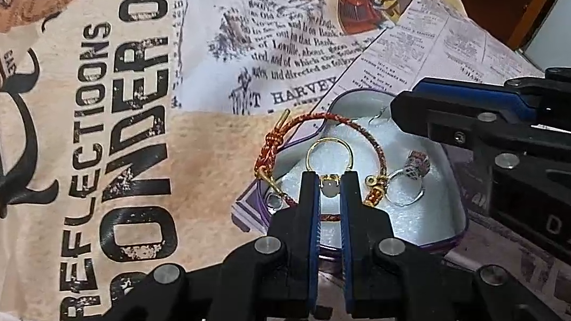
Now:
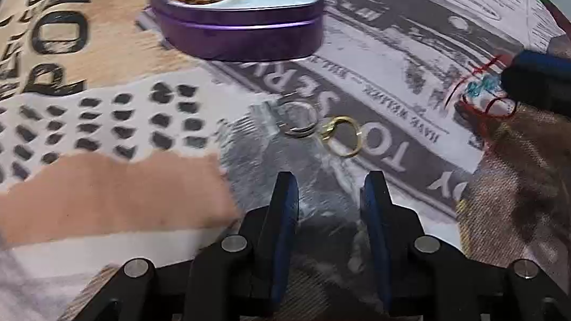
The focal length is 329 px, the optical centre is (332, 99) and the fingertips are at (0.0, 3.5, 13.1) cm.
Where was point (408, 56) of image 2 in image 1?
[524, 248]
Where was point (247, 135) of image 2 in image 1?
out of view
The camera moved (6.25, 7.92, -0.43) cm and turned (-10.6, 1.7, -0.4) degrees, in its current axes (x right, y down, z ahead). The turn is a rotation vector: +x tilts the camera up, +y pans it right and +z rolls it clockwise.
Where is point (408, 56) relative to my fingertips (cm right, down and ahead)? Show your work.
Same point in image 1: (524, 248)
Lens distortion: too large to triangulate
Depth by eye ≈ 17.7 cm
Right of the camera = (x − centre x) × depth ÷ focal length = (408 − 332) × 17.7 ÷ 329 = 4.1 cm
Down from the camera = (y − centre y) × depth ÷ focal length = (56 − 99) × 17.7 ÷ 329 = -2.3 cm
Offset = (right, down, depth) − fingertips = (4.1, -2.3, 17.7) − (0.0, 3.5, 13.1) = (4.1, -5.8, 4.6) cm
Between the fingers? no
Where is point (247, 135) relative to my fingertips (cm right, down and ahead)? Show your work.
Same point in image 1: out of view, so can't triangulate
Depth by eye ≈ 14.4 cm
Right of the camera = (x − centre x) × depth ÷ focal length = (247 − 332) × 14.4 ÷ 329 = -3.7 cm
Down from the camera = (y − centre y) × depth ÷ focal length = (135 − 99) × 14.4 ÷ 329 = 1.6 cm
Offset = (right, down, depth) − fingertips = (-3.7, 1.6, 14.4) − (0.0, 3.5, 13.1) = (-3.7, -1.9, 1.3) cm
Between the fingers? no
